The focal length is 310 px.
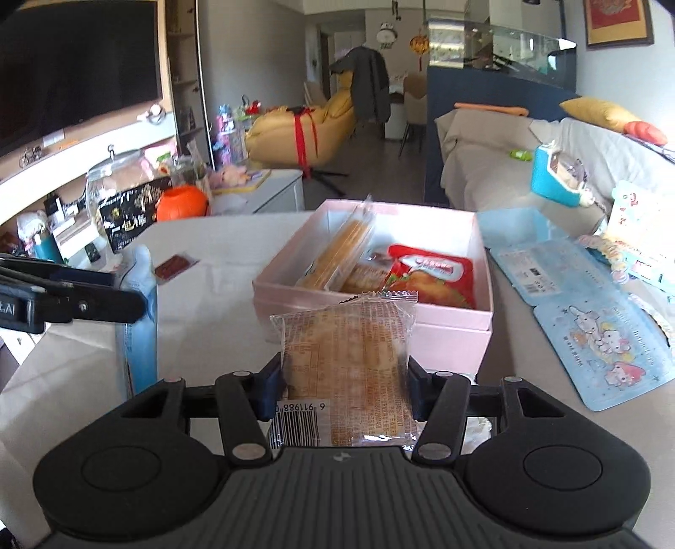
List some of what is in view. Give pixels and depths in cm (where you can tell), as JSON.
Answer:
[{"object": "open pink box", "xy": [443, 319], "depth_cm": 22.0}, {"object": "orange pumpkin pot", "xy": [182, 203], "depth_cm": 69.5}, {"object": "red snack bag", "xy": [430, 279], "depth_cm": 29.8}, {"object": "clear-wrapped biscuit pack", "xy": [344, 355]}, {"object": "grey sofa", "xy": [485, 169], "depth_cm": 106.3}, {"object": "long yellow wafer pack", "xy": [342, 254], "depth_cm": 31.6}]

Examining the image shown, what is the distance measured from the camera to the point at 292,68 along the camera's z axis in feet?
12.822

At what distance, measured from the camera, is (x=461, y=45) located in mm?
1420

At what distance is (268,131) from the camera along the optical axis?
1.682 meters

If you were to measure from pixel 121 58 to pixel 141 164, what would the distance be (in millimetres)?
1717

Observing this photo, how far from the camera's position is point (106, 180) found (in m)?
0.722

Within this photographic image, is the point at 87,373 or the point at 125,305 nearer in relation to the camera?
the point at 125,305

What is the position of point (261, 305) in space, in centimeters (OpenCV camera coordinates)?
(-7.0, 1.8, 26.4)

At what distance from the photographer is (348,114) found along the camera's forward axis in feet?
5.718

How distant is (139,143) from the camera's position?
1.783 meters

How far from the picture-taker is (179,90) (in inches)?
81.24

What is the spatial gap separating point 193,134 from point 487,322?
2.960 metres

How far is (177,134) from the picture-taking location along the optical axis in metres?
2.099

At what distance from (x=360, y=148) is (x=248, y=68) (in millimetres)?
1728

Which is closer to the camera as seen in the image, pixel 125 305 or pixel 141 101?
pixel 125 305

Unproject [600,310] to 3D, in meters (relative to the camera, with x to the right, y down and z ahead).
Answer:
(0.423, 0.041, 0.385)

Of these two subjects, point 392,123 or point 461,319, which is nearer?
point 461,319

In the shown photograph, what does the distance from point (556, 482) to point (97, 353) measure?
39.6 cm
